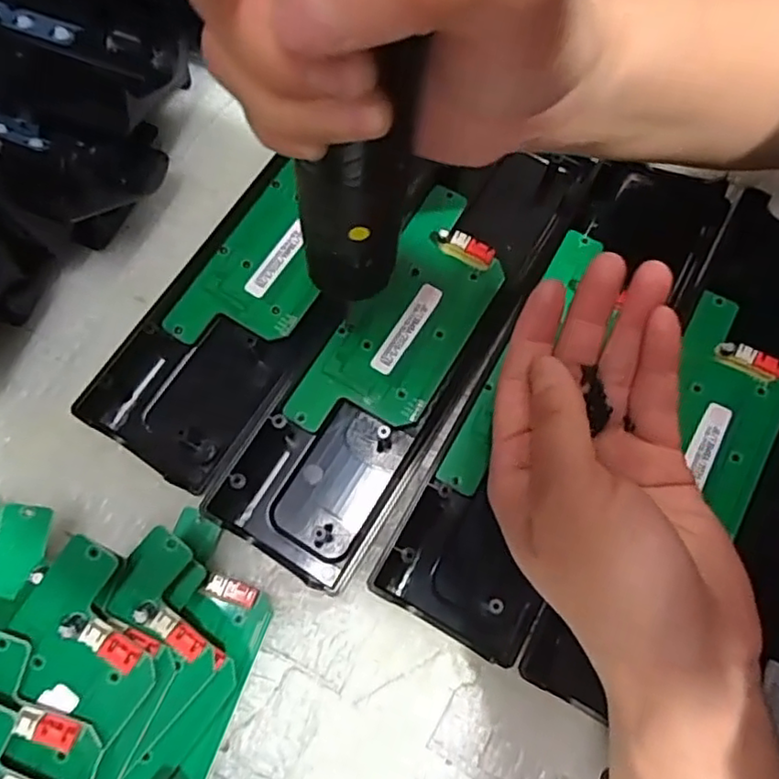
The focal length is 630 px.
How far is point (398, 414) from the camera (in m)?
0.284
